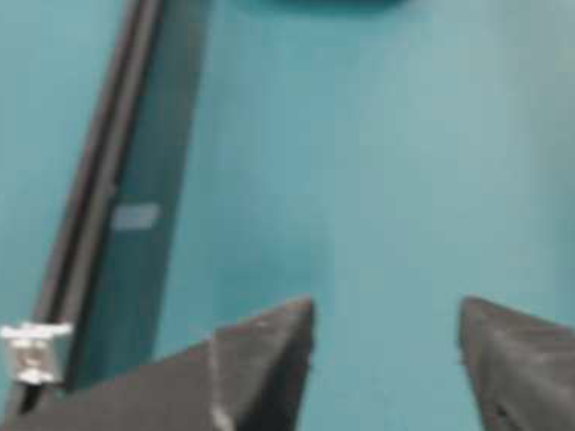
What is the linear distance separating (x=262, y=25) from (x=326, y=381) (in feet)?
0.970

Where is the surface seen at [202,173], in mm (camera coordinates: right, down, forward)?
(-46, -23, 544)

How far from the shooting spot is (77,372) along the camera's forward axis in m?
0.415

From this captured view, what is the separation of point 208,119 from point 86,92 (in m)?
0.075

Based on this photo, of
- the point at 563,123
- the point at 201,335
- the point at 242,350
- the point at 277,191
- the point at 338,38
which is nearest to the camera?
the point at 242,350

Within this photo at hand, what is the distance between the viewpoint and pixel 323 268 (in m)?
0.492

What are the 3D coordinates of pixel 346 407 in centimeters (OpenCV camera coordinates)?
(2.6, 8.4, 42.8)

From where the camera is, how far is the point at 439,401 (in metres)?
0.432

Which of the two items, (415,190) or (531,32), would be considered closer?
(415,190)

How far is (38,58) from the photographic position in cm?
61.6

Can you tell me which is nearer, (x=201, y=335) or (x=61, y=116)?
(x=201, y=335)

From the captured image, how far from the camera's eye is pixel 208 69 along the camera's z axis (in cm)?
61.7

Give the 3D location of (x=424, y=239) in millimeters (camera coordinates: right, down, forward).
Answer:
(70, 12, 510)

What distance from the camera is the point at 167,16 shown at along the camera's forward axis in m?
0.662

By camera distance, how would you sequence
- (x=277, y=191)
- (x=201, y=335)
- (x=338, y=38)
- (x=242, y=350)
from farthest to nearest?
(x=338, y=38)
(x=277, y=191)
(x=201, y=335)
(x=242, y=350)

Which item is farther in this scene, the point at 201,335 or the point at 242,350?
the point at 201,335

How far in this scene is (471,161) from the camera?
0.559 meters

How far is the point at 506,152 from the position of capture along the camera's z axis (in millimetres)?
567

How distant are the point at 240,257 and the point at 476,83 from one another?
0.212 metres

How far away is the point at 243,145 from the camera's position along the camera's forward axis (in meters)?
0.562

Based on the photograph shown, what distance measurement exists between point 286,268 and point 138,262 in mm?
73

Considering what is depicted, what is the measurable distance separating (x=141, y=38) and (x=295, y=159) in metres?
0.129

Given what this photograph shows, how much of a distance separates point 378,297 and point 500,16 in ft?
0.929
